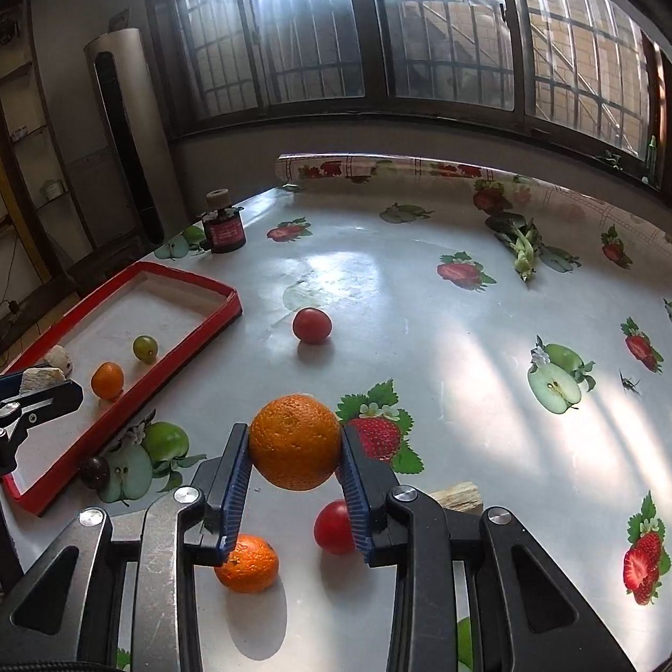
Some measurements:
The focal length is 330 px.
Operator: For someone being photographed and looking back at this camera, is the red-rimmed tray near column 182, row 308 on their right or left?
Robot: Right
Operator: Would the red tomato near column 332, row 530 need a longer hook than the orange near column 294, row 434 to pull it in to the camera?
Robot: Yes
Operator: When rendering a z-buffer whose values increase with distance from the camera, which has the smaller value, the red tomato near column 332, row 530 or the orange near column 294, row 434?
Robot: The orange
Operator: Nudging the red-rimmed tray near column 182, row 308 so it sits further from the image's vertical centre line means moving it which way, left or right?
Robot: Left
